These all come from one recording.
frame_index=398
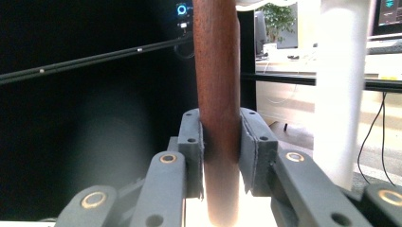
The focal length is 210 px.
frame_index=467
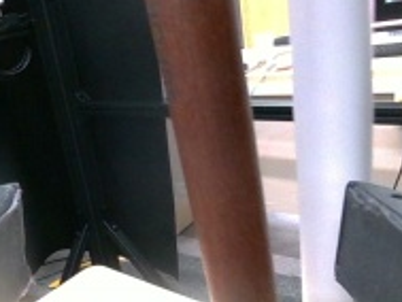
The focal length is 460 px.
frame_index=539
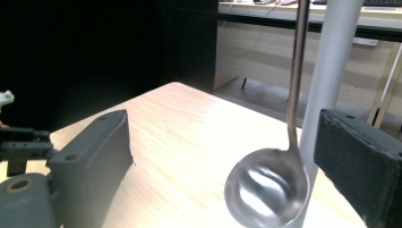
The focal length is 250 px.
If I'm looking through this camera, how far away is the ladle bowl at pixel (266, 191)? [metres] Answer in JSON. {"answer_m": 0.183}
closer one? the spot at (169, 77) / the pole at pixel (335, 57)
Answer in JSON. {"answer": "pole at pixel (335, 57)"}
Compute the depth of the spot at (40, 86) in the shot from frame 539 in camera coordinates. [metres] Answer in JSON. {"answer_m": 1.149}
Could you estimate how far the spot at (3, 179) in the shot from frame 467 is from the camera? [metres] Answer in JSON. {"answer_m": 1.419}
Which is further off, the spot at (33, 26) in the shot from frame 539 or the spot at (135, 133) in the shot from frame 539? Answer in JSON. {"answer": "spot at (33, 26) in the shot from frame 539"}
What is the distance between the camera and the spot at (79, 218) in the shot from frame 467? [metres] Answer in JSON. {"answer_m": 1.608}
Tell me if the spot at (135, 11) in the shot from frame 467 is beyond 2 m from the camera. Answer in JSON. {"answer": false}
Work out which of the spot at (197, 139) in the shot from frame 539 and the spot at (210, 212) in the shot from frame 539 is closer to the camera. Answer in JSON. {"answer": "spot at (210, 212) in the shot from frame 539"}
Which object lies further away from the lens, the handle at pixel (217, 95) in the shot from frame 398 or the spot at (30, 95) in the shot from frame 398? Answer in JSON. {"answer": "spot at (30, 95) in the shot from frame 398"}
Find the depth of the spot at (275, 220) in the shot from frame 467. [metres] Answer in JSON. {"answer_m": 2.074}
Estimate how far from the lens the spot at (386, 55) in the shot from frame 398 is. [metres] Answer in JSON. {"answer_m": 1.151}
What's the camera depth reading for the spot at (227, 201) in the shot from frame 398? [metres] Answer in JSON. {"answer_m": 0.119}
